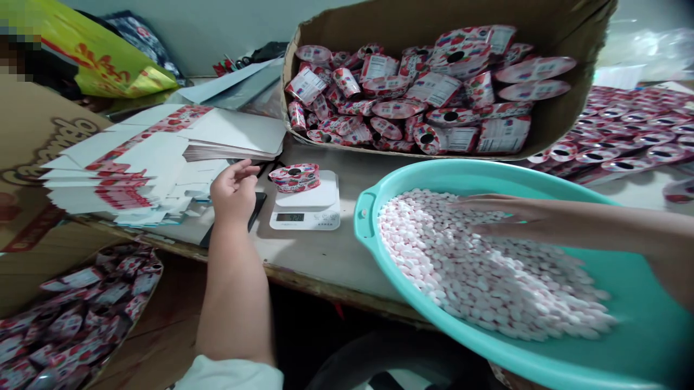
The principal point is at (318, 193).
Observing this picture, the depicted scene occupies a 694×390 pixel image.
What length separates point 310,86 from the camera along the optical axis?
379mm

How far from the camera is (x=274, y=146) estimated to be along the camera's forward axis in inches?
16.03

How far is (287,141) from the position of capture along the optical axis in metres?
0.493

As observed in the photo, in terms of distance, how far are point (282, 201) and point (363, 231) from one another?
0.188m

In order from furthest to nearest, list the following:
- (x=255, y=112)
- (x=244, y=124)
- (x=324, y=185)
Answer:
(x=255, y=112) → (x=244, y=124) → (x=324, y=185)

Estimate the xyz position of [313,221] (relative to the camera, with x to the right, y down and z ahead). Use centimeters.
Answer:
(-0.9, 6.9, 31.9)

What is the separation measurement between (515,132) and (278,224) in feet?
1.629

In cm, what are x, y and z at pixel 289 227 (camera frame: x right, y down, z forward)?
(-5.4, 8.2, 31.6)

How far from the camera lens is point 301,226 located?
0.313 m

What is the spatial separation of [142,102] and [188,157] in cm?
77.2

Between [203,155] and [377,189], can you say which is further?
[203,155]

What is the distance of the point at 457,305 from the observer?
0.654 feet

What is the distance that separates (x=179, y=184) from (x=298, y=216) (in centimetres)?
25.3

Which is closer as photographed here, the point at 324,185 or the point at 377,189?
the point at 377,189

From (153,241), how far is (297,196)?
0.302 meters

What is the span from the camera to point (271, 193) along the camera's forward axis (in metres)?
0.402

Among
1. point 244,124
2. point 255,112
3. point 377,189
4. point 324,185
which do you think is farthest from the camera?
point 255,112

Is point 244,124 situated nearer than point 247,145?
No

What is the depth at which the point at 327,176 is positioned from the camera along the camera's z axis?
378mm

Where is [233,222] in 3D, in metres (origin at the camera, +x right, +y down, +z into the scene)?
(-0.124, 0.057, 0.251)

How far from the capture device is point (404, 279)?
0.567 feet

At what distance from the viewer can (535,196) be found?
0.888 feet

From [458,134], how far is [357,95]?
0.251 meters
